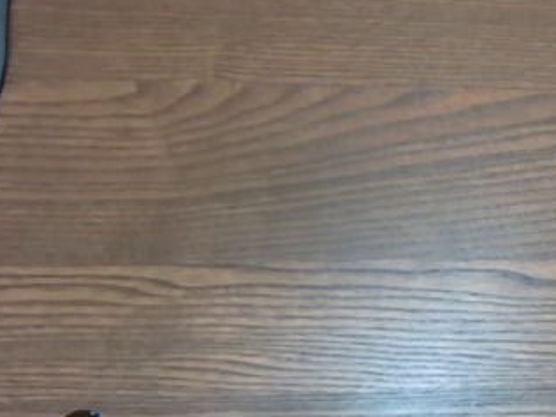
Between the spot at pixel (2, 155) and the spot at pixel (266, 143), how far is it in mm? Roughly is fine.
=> Taking depth into account, the spot at pixel (266, 143) and the spot at pixel (2, 155) are 151 millimeters apart.
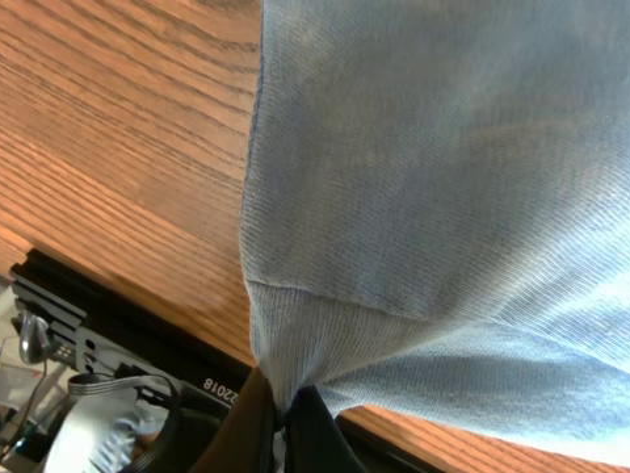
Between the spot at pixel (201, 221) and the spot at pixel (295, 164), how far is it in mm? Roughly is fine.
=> Taking depth into account, the spot at pixel (295, 164) and the spot at pixel (201, 221) are 66 millimeters apart.
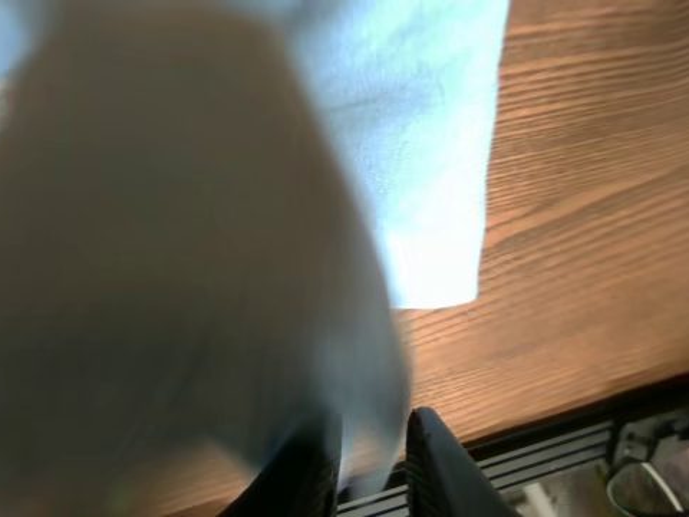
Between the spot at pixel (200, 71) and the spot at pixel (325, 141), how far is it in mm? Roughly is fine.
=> Taking depth into account, the spot at pixel (325, 141) and the spot at pixel (200, 71) are 53 millimeters apart.
